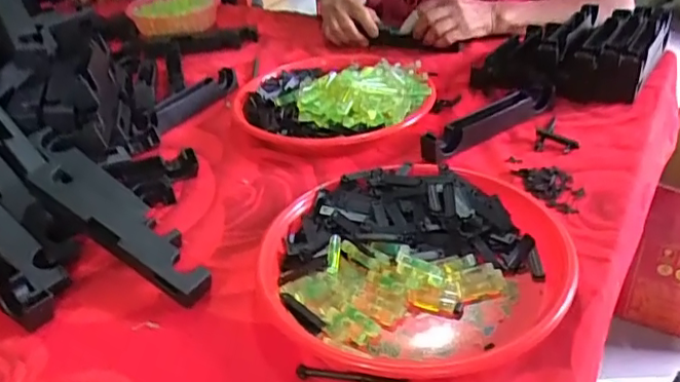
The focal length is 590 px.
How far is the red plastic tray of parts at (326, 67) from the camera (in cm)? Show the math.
Edges: (235, 120), (433, 80)
Real size ≈ 25.7 cm
Size in the image = √((433 − 235)² + (120 − 80)²) = 202 px
Distance = focal length × real size / size in the image = 590 × 25.7 / 202 = 75.1 cm
